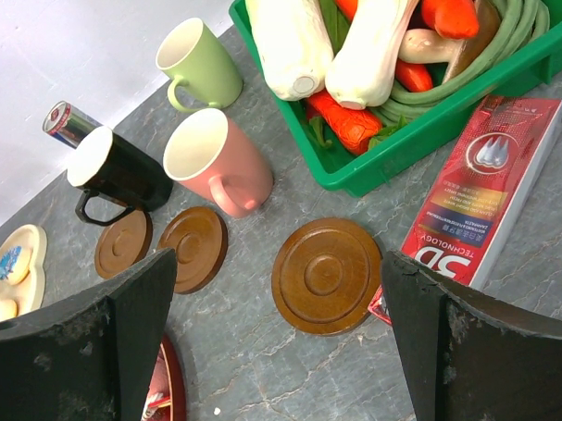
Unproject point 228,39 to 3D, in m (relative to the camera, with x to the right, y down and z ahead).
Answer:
(-0.088, -0.286, 0.609)

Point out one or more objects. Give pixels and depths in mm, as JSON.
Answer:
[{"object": "red box", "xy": [482, 192], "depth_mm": 257}, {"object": "wooden coaster", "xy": [325, 275], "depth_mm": 331}]

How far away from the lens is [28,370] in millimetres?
63

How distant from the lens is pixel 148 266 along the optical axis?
123 mm

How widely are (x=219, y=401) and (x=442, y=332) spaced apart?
30.8cm

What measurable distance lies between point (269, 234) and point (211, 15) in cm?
45.0

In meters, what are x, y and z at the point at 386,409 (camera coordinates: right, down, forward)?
(0.079, 0.150, 0.268)

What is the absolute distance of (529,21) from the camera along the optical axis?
277 millimetres

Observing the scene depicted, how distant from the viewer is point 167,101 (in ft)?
2.069

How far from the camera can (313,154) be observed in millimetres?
324

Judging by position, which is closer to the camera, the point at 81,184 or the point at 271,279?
the point at 271,279

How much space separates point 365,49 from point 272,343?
27.7cm

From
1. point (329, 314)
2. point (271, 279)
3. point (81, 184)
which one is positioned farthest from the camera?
point (81, 184)

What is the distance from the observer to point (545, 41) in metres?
0.255

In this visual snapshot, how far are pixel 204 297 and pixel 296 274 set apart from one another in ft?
0.405

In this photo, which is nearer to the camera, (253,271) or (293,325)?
(293,325)

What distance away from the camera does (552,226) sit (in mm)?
261

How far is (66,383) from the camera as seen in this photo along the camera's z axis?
7.3 cm
